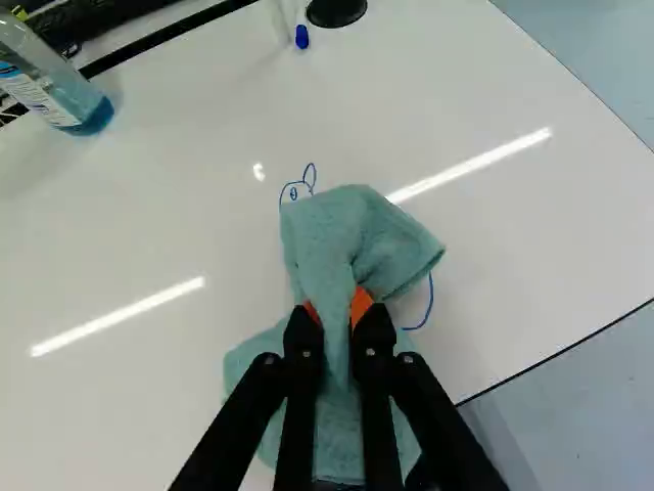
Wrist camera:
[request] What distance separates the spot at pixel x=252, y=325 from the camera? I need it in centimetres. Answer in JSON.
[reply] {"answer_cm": 23.2}
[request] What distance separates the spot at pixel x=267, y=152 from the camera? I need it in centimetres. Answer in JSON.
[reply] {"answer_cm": 29.1}
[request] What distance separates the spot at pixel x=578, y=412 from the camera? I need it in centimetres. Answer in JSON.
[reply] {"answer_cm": 79.5}
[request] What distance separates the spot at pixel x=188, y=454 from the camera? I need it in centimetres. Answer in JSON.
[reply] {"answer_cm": 20.5}
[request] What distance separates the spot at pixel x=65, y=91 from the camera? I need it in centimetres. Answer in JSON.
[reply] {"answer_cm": 28.0}
